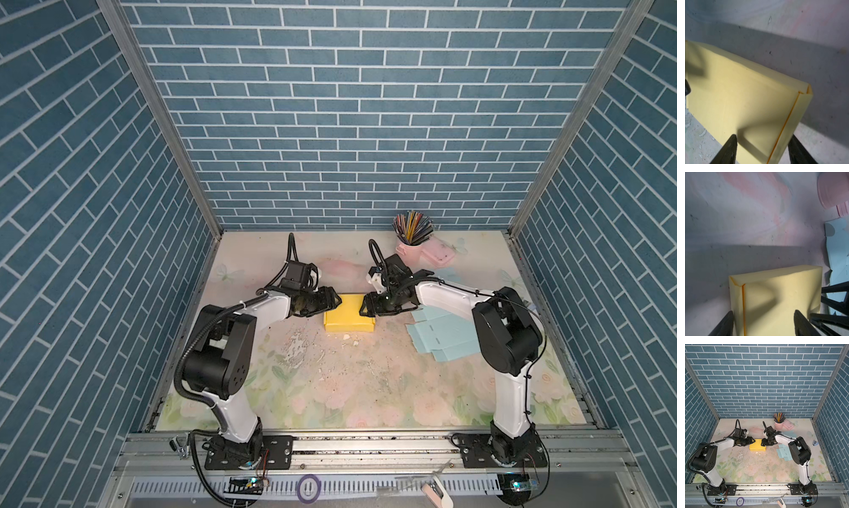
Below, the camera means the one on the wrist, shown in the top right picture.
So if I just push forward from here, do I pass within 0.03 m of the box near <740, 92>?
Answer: no
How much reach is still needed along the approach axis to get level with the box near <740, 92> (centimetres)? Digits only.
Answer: 1.5
